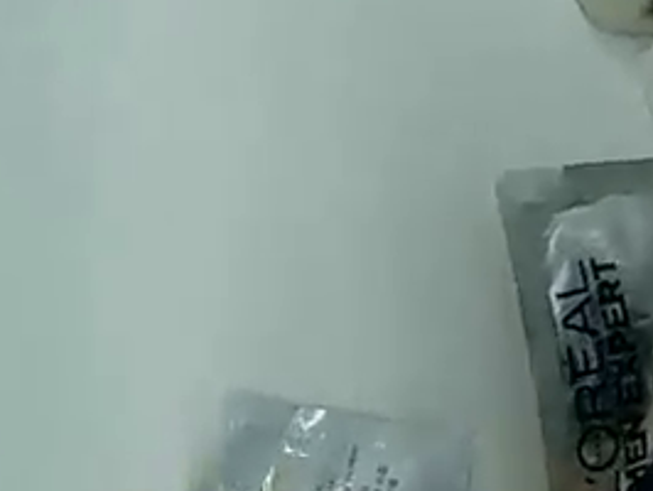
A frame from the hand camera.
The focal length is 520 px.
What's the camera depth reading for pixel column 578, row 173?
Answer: 5.1 inches
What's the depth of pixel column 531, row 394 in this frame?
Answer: 4.7 inches
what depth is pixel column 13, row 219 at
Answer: 5.7 inches
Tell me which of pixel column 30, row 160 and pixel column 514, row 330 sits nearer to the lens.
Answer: pixel column 514, row 330
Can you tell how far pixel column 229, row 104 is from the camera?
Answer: 5.7 inches
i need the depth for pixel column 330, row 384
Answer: 4.9 inches
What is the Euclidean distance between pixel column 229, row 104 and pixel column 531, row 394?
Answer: 4.5 inches
